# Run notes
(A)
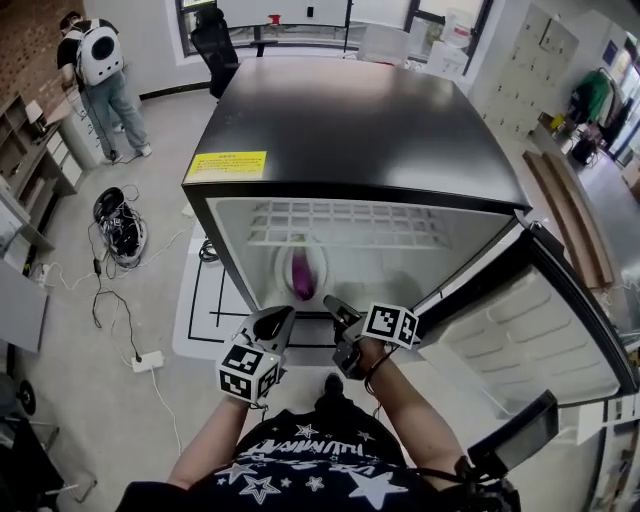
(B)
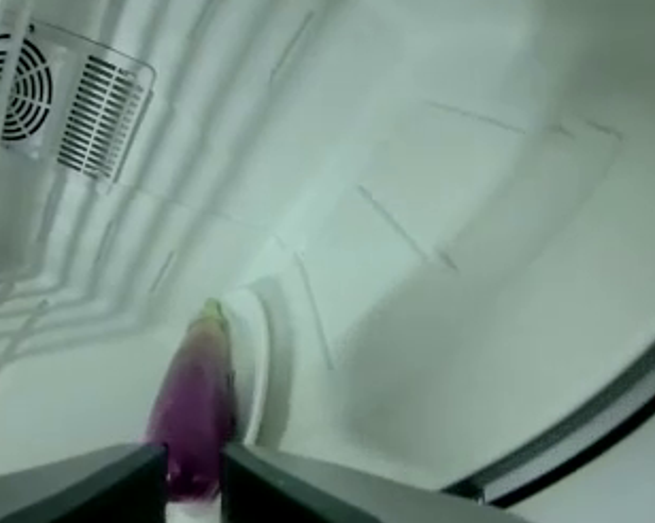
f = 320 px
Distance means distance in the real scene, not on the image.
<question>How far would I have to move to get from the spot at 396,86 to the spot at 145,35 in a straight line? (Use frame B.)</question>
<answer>168 mm</answer>
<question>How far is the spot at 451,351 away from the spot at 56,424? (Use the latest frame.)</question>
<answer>254 mm</answer>
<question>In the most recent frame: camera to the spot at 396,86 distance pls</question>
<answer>213 mm</answer>
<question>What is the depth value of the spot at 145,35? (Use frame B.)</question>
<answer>170 mm</answer>
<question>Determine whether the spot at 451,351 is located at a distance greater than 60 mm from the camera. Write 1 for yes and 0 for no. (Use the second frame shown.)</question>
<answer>1</answer>
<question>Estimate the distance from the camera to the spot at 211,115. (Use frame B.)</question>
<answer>209 mm</answer>
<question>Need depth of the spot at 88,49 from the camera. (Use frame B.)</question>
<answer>160 mm</answer>
